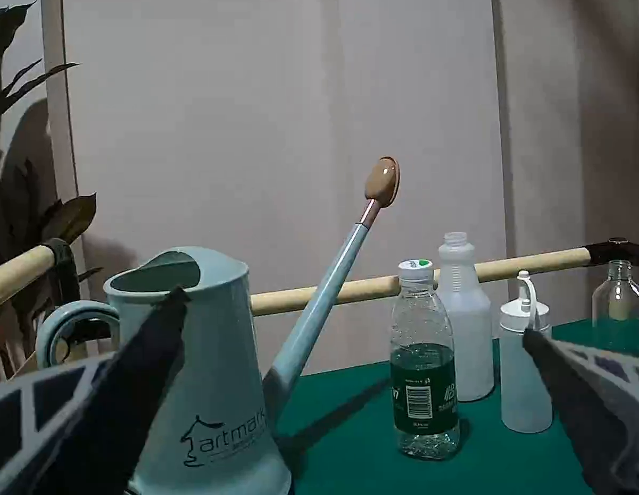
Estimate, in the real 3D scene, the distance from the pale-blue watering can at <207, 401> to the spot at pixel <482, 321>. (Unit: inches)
~12.4 inches
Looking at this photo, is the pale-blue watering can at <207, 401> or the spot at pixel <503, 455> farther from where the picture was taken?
the spot at pixel <503, 455>
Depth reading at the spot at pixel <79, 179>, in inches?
~61.1 inches
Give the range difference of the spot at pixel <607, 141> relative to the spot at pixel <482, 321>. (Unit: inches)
~53.4 inches
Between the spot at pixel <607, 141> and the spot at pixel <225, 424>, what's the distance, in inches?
~79.8 inches
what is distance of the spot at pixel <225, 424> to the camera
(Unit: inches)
~15.7 inches
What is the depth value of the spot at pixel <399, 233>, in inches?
~62.3 inches
